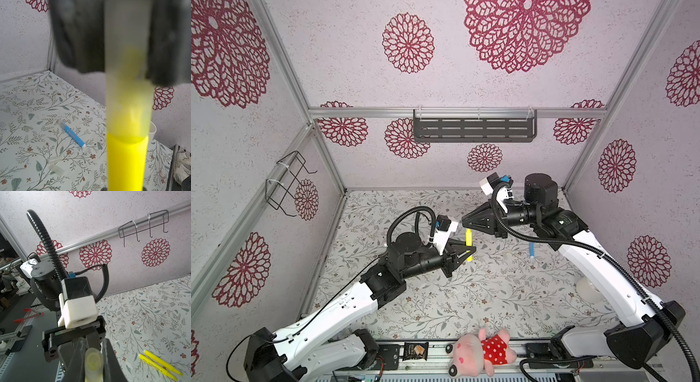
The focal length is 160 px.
The depth at the blue pen @ (74, 135) is fifty-four centimetres.
The distance from the camera to pixel (10, 105) is sixty centimetres.
Between pixel (48, 92) and pixel (47, 131), the one that lies farther from the camera is pixel (48, 92).
Straight-line distance, the blue pen @ (74, 135) to pixel (48, 92): twenty-five centimetres.
The picture puts pixel (76, 102) at a depth of seventy-one centimetres.
